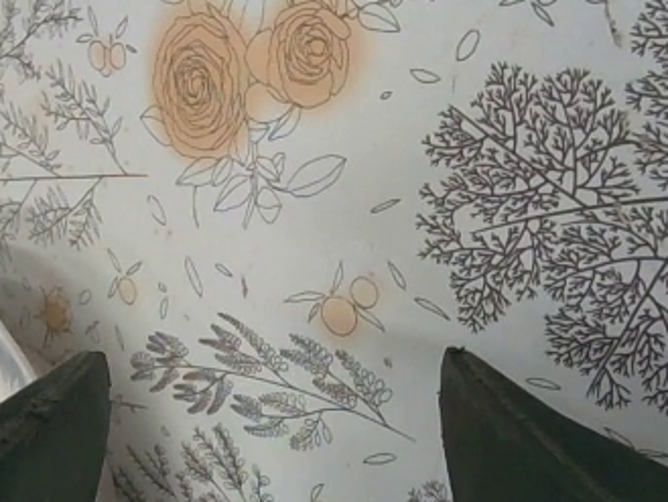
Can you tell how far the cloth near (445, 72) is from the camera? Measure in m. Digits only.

0.178

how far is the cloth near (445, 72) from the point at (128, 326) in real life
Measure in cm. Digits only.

14.4

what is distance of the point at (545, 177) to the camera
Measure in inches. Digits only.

6.6

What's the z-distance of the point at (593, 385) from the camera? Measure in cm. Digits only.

16.9

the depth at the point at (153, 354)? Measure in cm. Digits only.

26.0

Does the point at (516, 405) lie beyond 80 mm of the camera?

yes

